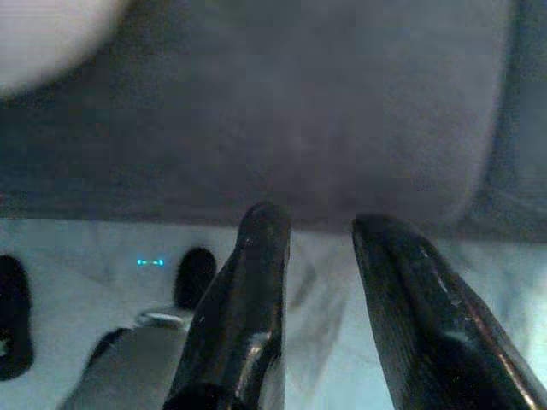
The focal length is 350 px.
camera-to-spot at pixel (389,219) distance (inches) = 3.5
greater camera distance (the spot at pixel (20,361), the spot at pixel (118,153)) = spot at pixel (20,361)
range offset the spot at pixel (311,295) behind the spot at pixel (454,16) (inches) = 17.6
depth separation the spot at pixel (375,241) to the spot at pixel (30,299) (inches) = 20.0
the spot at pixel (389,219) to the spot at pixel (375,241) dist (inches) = 0.4
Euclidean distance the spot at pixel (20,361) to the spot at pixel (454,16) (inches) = 30.2
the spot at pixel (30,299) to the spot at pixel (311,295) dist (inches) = 20.0
